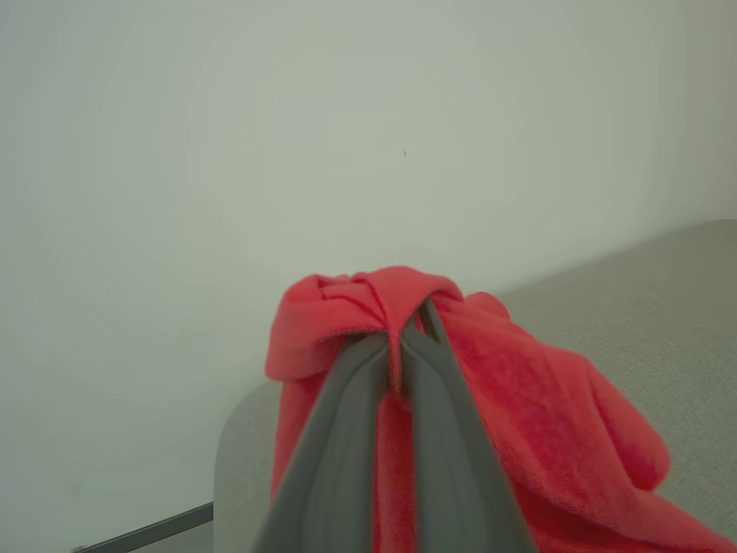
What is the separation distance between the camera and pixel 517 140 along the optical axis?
18.86 inches

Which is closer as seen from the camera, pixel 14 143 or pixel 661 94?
pixel 14 143

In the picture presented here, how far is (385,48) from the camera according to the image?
0.393 meters

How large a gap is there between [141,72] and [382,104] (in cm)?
23.9

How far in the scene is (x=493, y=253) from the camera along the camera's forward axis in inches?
21.45

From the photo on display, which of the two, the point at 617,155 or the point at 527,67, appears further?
the point at 617,155

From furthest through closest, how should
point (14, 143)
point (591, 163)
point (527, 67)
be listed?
1. point (591, 163)
2. point (527, 67)
3. point (14, 143)

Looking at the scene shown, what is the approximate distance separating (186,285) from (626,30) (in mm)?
610

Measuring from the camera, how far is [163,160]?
38.6 centimetres

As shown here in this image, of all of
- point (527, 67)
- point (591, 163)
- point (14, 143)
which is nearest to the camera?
point (14, 143)

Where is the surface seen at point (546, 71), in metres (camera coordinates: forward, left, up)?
(0.443, -0.215, 0.246)

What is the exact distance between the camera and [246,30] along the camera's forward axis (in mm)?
356

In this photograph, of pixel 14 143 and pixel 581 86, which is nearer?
pixel 14 143

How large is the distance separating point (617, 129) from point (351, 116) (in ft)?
1.214

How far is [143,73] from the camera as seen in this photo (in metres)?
0.349

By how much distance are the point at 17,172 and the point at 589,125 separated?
25.63 inches

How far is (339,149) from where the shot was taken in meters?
0.430

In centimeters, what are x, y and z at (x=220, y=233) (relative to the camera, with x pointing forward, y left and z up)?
(43.2, 16.6, 5.0)

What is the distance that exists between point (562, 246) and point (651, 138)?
0.629ft

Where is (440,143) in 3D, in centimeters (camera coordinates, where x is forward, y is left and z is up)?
(45.8, -8.9, 16.3)

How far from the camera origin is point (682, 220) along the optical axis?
1.954ft

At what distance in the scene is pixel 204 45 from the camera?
35.3cm

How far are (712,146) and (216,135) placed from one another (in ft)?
2.302
